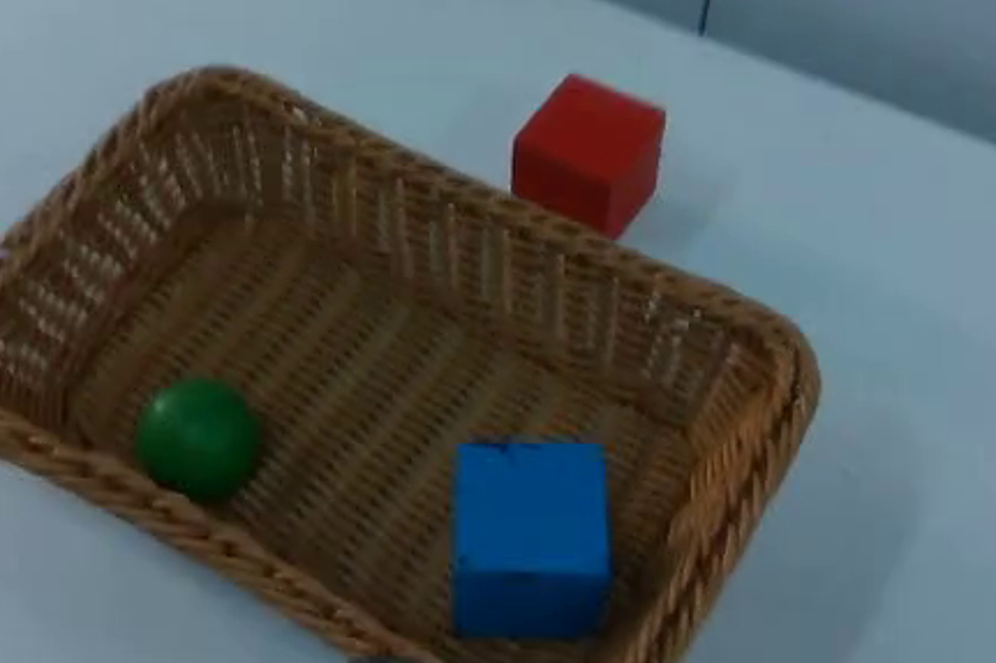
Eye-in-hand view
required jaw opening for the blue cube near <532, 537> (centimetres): 5
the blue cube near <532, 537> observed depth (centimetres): 46
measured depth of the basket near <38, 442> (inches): 19
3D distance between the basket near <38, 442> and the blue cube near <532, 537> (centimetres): 17
